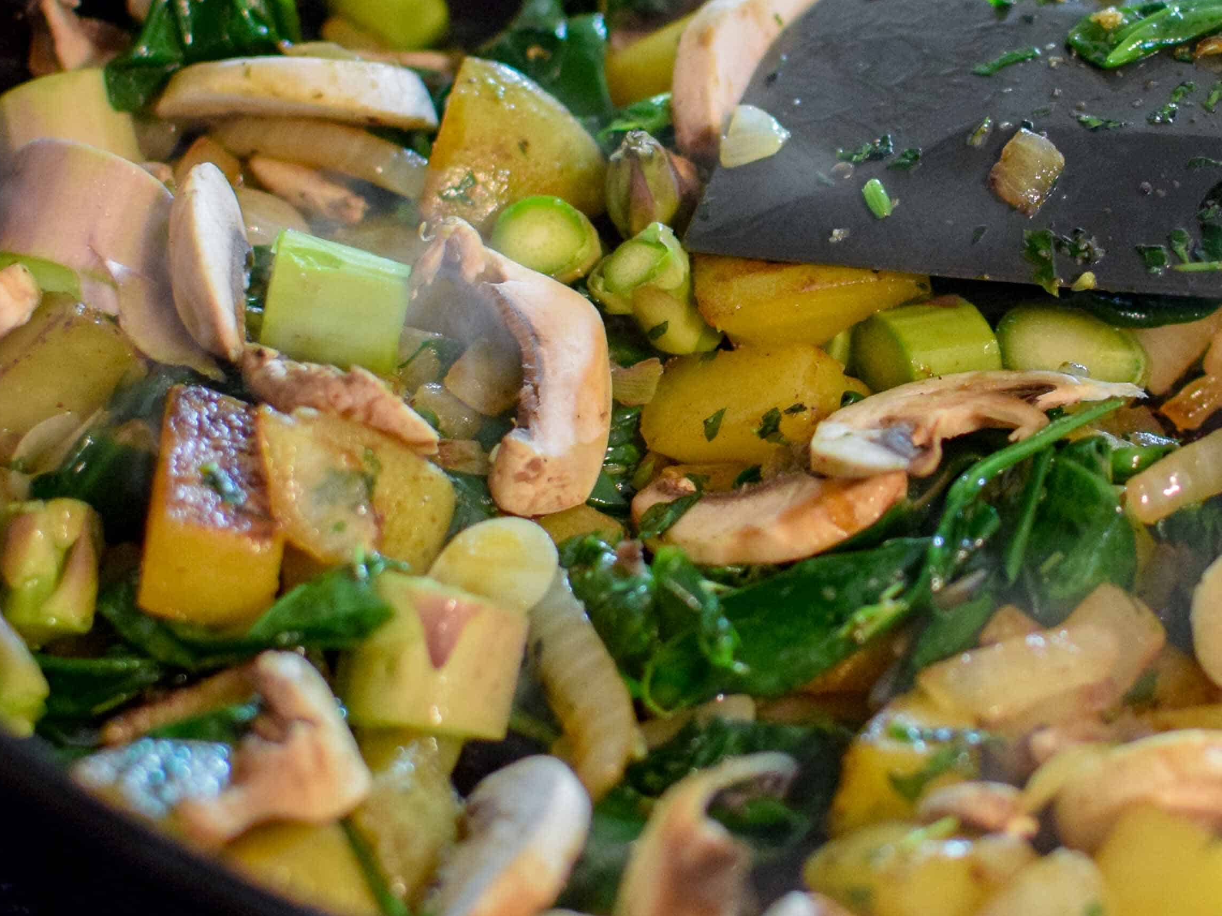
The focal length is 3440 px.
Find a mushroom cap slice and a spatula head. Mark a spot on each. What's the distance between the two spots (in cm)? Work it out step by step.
Mushroom cap slice: pixel (946, 416), depth ≈ 41.5 cm
Spatula head: pixel (1123, 130), depth ≈ 42.3 cm
Difference in the image plane ≈ 4.1 cm
Depth difference = 42.3 − 41.5 = 0.8 cm
Straight-line distance = √(difference in the image plane² + depth difference²) = √(4.1² + 0.8²) = 4.2 cm
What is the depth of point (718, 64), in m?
0.445
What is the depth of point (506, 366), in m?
0.431
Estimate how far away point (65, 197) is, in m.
0.430
